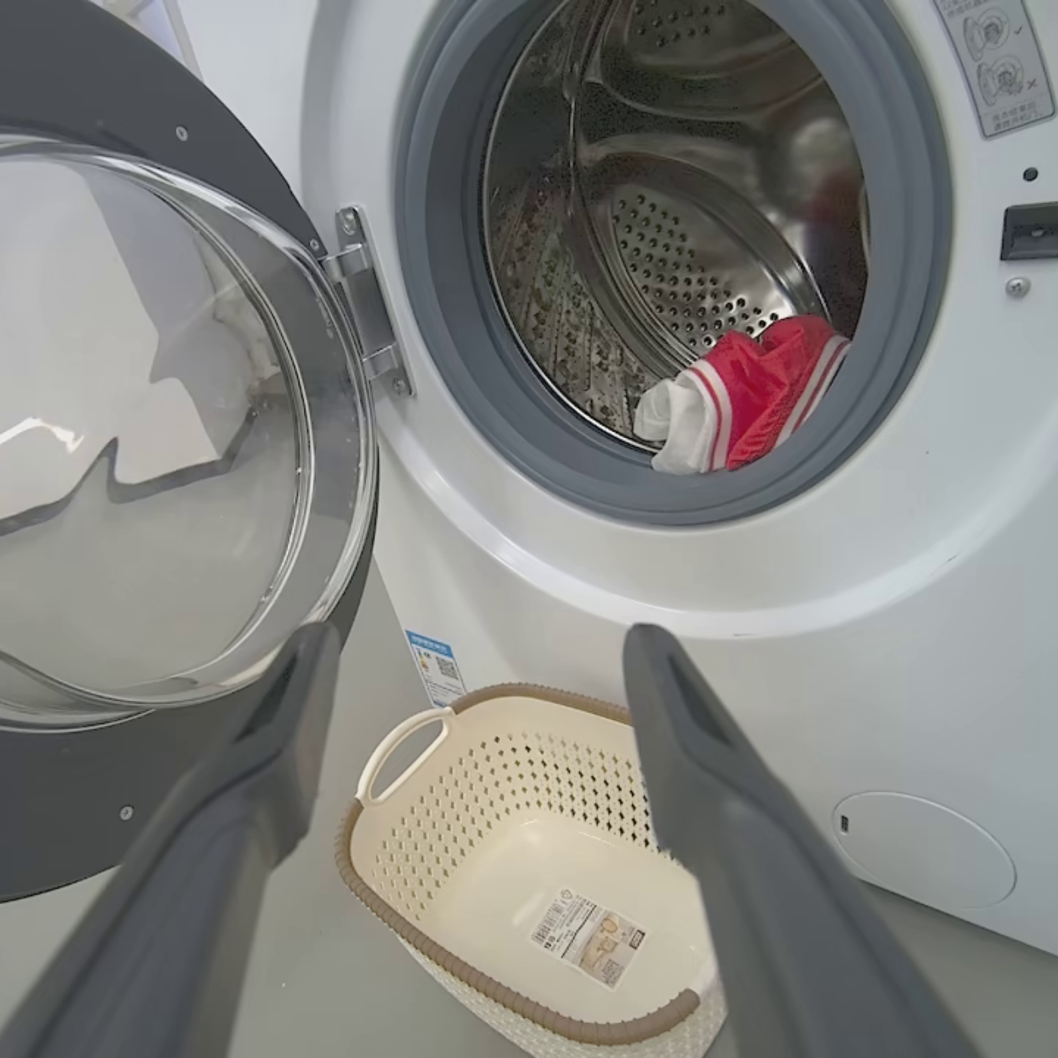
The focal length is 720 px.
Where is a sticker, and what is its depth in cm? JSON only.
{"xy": [585, 935], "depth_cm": 52.6}
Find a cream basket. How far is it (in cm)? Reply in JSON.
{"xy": [500, 861], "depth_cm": 60.4}
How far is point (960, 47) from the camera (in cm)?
25.1
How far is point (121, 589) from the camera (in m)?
0.39
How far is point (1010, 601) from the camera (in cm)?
32.7
